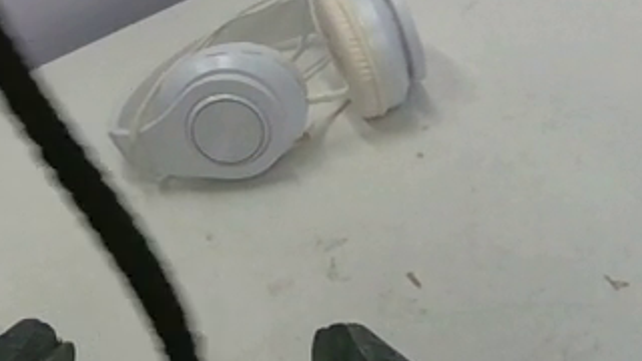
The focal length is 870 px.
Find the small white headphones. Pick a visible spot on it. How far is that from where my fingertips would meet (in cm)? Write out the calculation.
Where the fingertips would meet: at (188, 340), depth: about 14.9 cm
Small white headphones: at (209, 123), depth: about 50.0 cm
Forward = object depth - fingertip depth = 50.0 - 14.9 = 35.1 cm
Right of the fingertips: about 0.5 cm
Down from the fingertips: about -8.1 cm
Straight-line distance = sqrt(forward^2 + right^2 + down^2) = sqrt(35.1^2 + 0.5^2 + (-8.1)^2) = 36.0 cm
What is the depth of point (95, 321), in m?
0.48
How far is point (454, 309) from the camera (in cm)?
41.5
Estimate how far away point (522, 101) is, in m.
0.51
